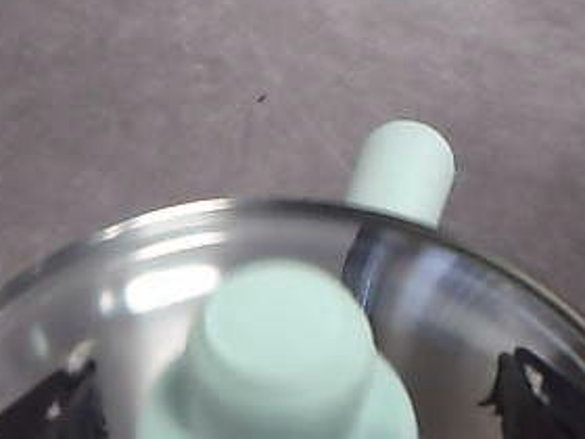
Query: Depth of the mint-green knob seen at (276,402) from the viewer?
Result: 150 millimeters
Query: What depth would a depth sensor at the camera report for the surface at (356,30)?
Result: 594 millimeters
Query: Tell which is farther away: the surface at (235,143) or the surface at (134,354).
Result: the surface at (235,143)
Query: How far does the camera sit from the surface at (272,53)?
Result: 572 millimeters
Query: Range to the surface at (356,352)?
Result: 156 millimeters
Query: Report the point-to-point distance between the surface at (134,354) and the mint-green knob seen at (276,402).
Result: 63 millimeters
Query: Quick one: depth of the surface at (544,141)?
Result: 508 millimeters
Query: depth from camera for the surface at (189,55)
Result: 568 millimeters
